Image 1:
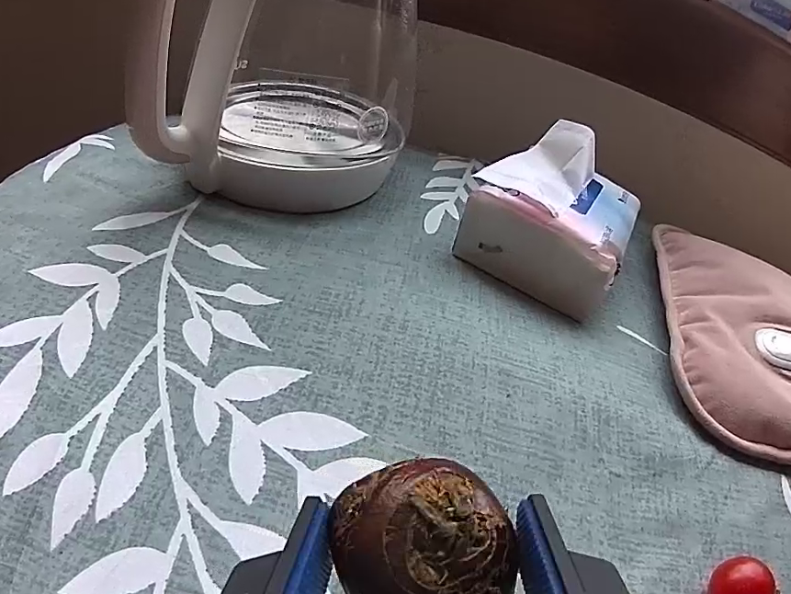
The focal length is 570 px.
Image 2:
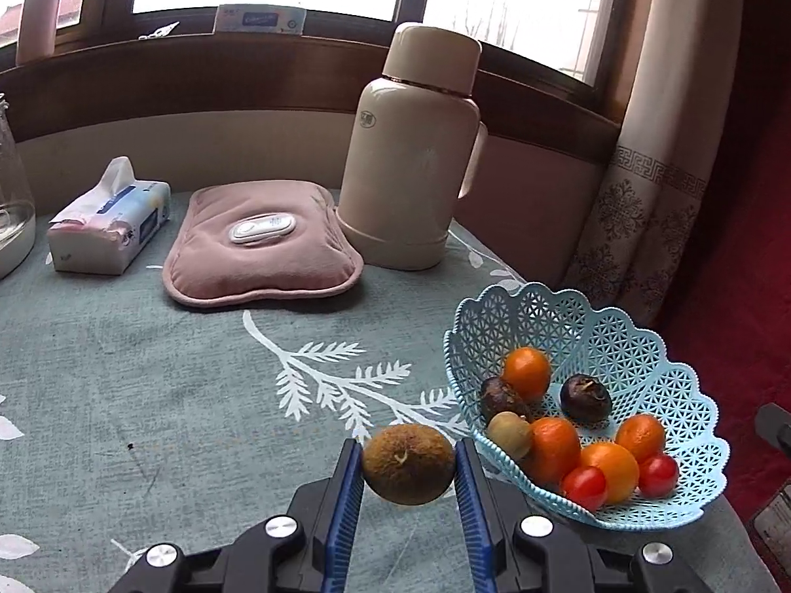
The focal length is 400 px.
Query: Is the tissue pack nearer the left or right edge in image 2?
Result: Left.
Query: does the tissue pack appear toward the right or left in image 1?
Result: Right.
